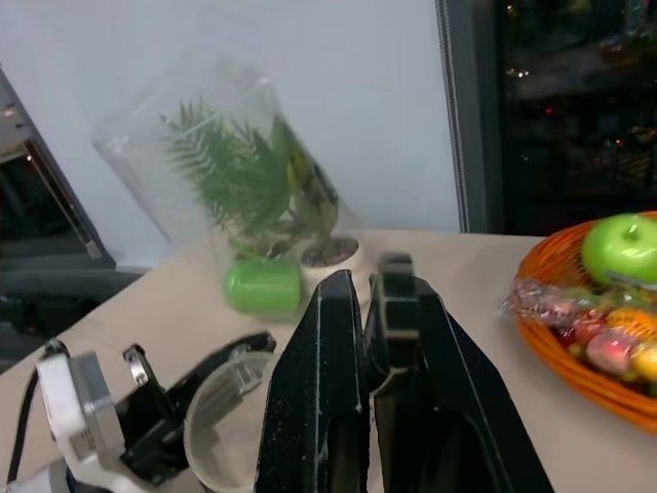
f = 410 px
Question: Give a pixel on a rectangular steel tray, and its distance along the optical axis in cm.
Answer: Not visible.

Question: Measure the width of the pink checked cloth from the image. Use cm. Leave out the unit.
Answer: Not in view.

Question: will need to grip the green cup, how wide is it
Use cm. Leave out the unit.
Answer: 9.2

